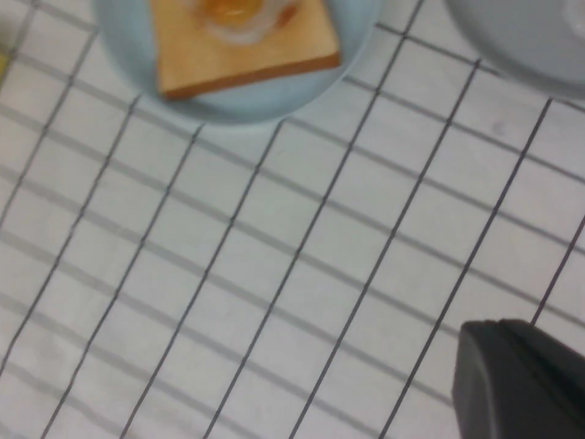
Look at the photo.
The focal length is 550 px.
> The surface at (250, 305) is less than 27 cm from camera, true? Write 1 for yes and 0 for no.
0
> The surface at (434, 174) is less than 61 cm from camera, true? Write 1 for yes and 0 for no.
1
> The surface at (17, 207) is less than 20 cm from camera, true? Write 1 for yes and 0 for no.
0
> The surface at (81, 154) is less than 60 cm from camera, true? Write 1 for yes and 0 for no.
1
